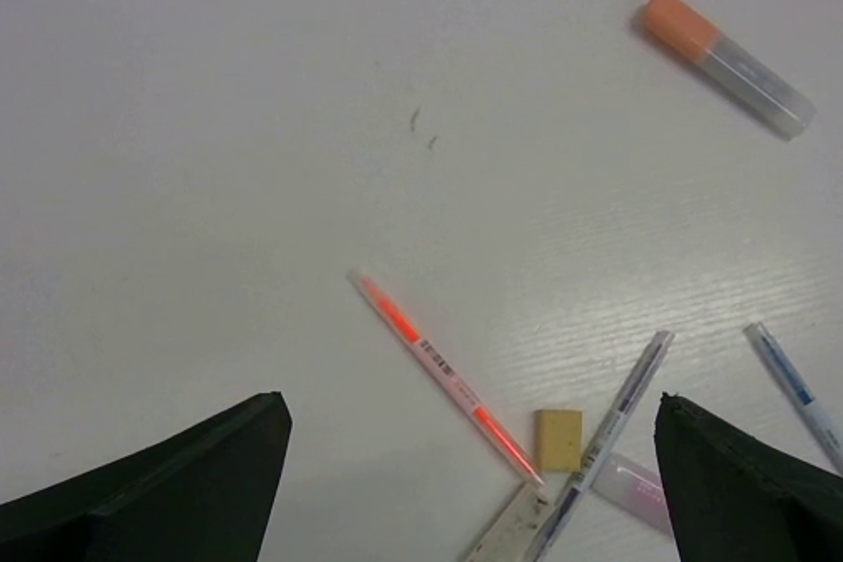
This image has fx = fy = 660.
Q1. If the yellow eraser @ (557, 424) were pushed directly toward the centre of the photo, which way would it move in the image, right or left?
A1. left

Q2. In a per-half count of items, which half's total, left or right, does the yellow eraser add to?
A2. right

